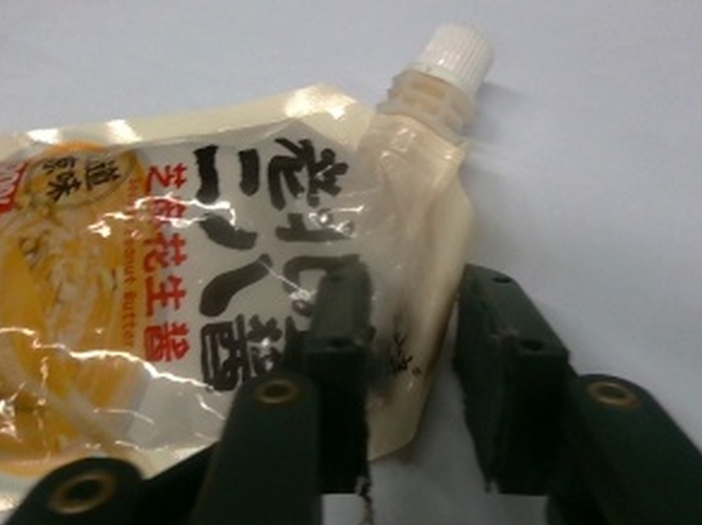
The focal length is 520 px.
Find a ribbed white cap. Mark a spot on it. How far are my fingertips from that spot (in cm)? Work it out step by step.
Where the fingertips would meet: at (401, 317), depth: about 11.2 cm
Ribbed white cap: at (456, 58), depth: about 12.4 cm
Ahead = object depth - fingertip depth = 12.4 - 11.2 = 1.2 cm
Right of the fingertips: about 1.4 cm
Down from the fingertips: about -6.1 cm
Straight-line distance = sqrt(ahead^2 + right^2 + down^2) = sqrt(1.2^2 + 1.4^2 + (-6.1)^2) = 6.4 cm
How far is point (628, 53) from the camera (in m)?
0.15
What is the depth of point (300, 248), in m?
0.11
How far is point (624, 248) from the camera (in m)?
0.12
